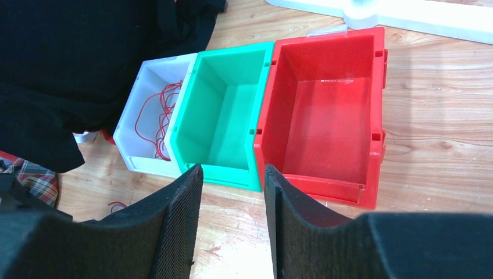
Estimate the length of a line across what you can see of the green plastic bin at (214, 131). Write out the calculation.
Physical size ≈ 18.2 cm
Edge pixels: (213, 183), (225, 49)
Size in pixels = √((225 − 213)² + (183 − 49)²) = 135 px
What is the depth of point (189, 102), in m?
0.340
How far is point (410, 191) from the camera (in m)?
0.256
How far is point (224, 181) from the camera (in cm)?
31.8
